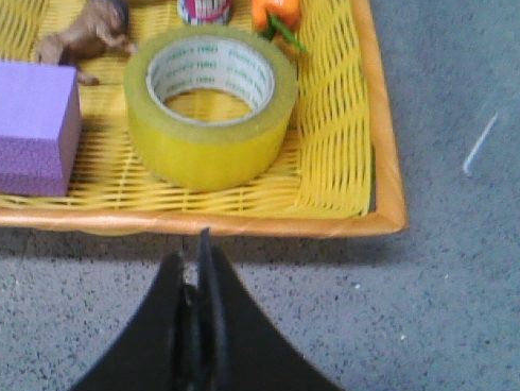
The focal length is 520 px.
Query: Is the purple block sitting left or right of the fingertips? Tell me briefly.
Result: From what I can see, left.
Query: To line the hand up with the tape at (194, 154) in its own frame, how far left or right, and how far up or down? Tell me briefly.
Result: It's 1 millimeter right and 41 millimeters down.
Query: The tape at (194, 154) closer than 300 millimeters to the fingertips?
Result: Yes.
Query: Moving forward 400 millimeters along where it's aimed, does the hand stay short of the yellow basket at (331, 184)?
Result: No.
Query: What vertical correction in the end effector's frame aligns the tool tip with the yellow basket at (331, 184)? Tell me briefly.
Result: Move 60 millimeters down.
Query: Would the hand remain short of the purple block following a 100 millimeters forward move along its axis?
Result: Yes.
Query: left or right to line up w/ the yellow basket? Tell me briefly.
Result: The answer is right.
